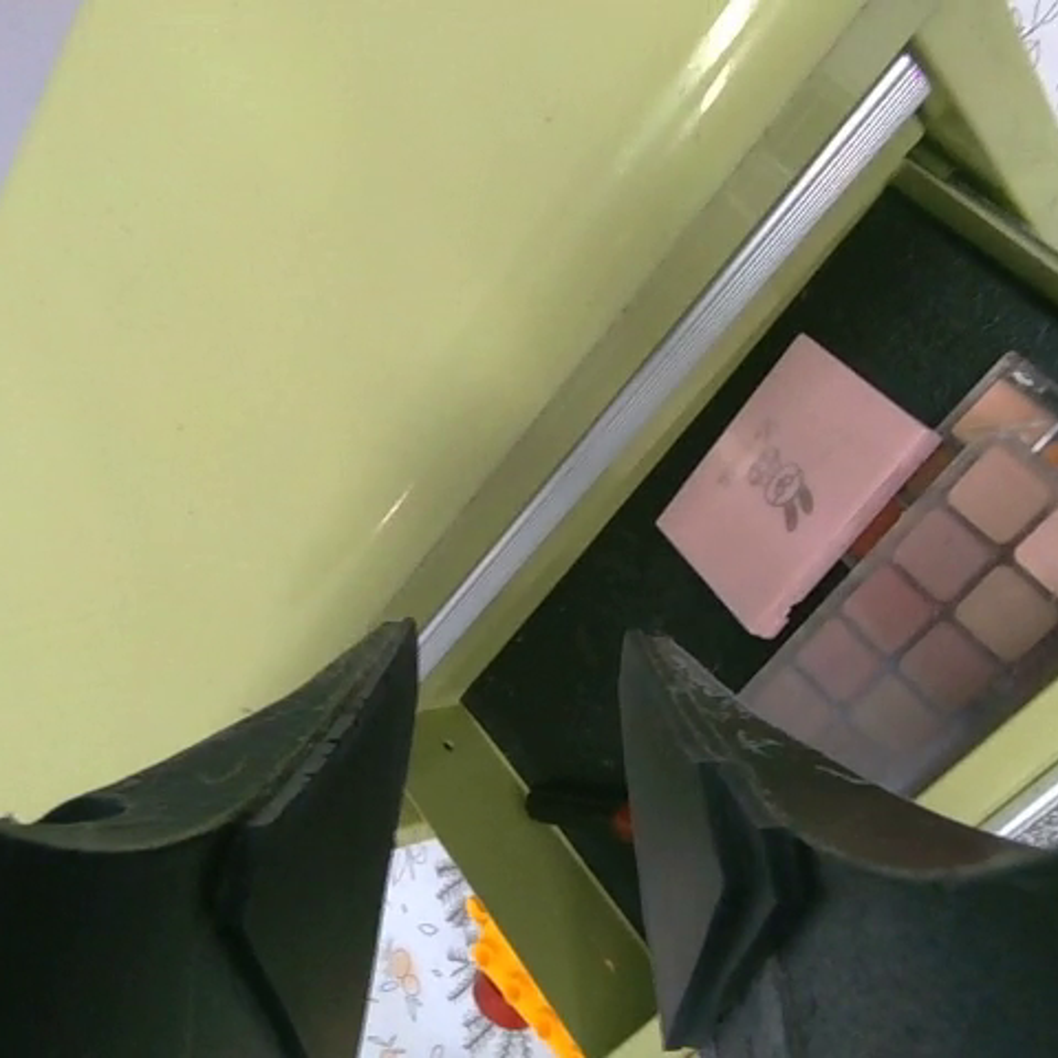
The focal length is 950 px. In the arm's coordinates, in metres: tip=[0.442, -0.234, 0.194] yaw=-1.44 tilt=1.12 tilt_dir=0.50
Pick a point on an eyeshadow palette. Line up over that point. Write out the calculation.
Eyeshadow palette: pixel (1003, 574)
Where the gripper would land: (830, 658)
Offset right in the image ≈ 0.047 m
Offset up in the image ≈ 0.020 m
Image right, in the arm's axes = (cos(yaw), sin(yaw)) = (cos(-1.44), sin(-1.44)) = (0.130, -0.991)
Image up, in the arm's axes = (-sin(yaw), cos(yaw)) = (0.991, 0.130)
Move = offset right × image right + offset up × image up = 0.047 × (0.130, -0.991) + 0.020 × (0.991, 0.130) = (0.026, -0.044) m
New position = tip + move = (0.442, -0.234) + (0.026, -0.044) = (0.468, -0.278) m
Length of the move = √(0.026² + (-0.044)²) = 0.051 m
Lined up before moving (within 0.02 m)? 0.051 ≥ 0.02, so no
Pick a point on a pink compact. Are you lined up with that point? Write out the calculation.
Pink compact: pixel (821, 446)
Where the gripper would land: (830, 658)
Offset right in the image ≈ 0.003 m
Offset up in the image ≈ 0.058 m
Image right, in the arm's axes = (cos(yaw), sin(yaw)) = (cos(-1.44), sin(-1.44)) = (0.130, -0.991)
Image up, in the arm's axes = (-sin(yaw), cos(yaw)) = (0.991, 0.130)
Move = offset right × image right + offset up × image up = 0.003 × (0.130, -0.991) + 0.058 × (0.991, 0.130) = (0.058, 0.005) m
New position = tip + move = (0.442, -0.234) + (0.058, 0.005) = (0.500, -0.229) m
Length of the move = √(0.058² + 0.005²) = 0.058 m
Lined up (within 0.02 m)? 0.058 ≥ 0.02, so no
